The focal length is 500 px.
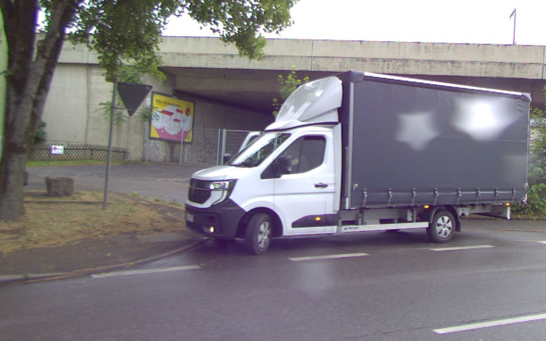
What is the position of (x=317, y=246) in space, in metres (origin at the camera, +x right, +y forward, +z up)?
(0.83, 9.20, -1.35)

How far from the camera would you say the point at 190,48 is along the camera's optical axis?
97.8 feet

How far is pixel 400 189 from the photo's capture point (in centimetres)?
966

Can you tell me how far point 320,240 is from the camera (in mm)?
9373

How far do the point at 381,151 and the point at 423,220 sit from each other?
185cm

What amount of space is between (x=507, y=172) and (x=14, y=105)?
32.8 feet

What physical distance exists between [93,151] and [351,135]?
84.1 ft

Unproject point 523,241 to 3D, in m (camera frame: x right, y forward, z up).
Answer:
(5.25, 9.97, -1.43)

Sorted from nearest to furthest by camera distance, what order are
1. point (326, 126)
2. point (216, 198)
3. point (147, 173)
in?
point (216, 198) → point (326, 126) → point (147, 173)

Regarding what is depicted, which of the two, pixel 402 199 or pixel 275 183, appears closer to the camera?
pixel 275 183

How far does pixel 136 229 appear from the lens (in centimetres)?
997

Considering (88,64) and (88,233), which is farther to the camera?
(88,64)

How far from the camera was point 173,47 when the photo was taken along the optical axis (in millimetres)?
29989

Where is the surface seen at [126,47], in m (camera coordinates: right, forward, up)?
(-4.26, 15.17, 3.48)

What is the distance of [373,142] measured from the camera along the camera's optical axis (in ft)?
30.6

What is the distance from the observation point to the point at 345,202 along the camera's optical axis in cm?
924

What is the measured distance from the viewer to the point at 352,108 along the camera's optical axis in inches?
359

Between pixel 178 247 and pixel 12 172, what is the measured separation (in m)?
3.36

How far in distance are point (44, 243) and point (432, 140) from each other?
735cm

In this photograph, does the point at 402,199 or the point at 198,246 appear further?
the point at 402,199

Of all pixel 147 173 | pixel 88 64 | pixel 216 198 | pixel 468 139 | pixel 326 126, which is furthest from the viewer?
pixel 88 64

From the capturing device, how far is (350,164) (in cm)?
915

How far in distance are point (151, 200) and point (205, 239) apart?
434cm
